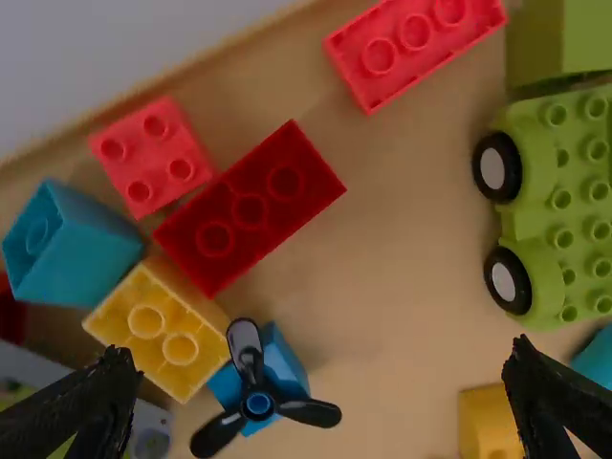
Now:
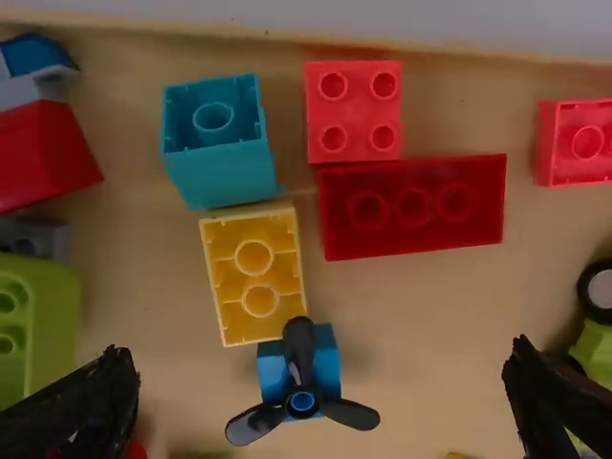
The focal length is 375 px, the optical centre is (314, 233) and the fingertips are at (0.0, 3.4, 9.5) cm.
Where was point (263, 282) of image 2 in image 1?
[171, 333]
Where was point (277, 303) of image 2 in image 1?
[196, 342]
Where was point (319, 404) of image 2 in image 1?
[275, 405]
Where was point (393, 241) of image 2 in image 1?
[253, 247]
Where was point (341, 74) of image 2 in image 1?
[114, 138]
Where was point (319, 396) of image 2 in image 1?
[275, 397]
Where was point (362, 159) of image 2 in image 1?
[174, 196]
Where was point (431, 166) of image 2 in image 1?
[242, 167]
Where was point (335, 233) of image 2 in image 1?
[199, 273]
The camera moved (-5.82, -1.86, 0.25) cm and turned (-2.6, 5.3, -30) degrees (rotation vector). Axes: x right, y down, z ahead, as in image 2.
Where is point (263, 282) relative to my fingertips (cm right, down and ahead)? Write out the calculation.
Match in image 1: (171, 333)
Lens distortion: small
Without the rotation = (171, 333) rotated by (2.6, -5.3, 30) degrees = (104, 223)
Disparity in x = 104 − 263 = -159 px
Pixels from centre = 104 − 314 = -210 px
Depth = (focal length × move right − pixels from centre × move ahead) / disparity = (375 × (-5.82) − (-210) × 0.25) / (-159) = (-2182.5 − (-52.5)) / (-159) = -2130 / (-159) = 13.4 cm
Right of the camera = (x − centre x) × depth / focal length = (263 − 314) × 13.4 / 375 = -1.8 cm
Down from the camera = (y − centre y) × depth / focal length = (282 − 233) × 13.4 / 375 = 1.8 cm
From the fingertips = (right, down, depth) − fingertips = (-1.8, 1.8, 13.4) − (0.0, 3.4, 9.5) = (-1.8, -1.6, 3.9) cm
Between the fingers? no
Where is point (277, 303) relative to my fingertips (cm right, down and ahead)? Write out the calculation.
Match in image 1: (196, 342)
Lens distortion: small
Without the rotation = (196, 342) rotated by (2.6, -5.3, 30) degrees = (123, 244)
Disparity in x = 123 − 277 = -154 px
Pixels from centre = 123 − 314 = -191 px
Depth = (focal length × move right − pixels from centre × move ahead) / disparity = (375 × (-5.82) − (-191) × 0.25) / (-154) = (-2182.5 − (-47.75)) / (-154) = -2134.75 / (-154) = 13.9 cm
Right of the camera = (x − centre x) × depth / focal length = (277 − 314) × 13.9 / 375 = -1.4 cm
Down from the camera = (y − centre y) × depth / focal length = (303 − 233) × 13.9 / 375 = 2.6 cm
From the fingertips = (right, down, depth) − fingertips = (-1.4, 2.6, 13.9) − (0.0, 3.4, 9.5) = (-1.4, -0.8, 4.4) cm
Between the fingers? no
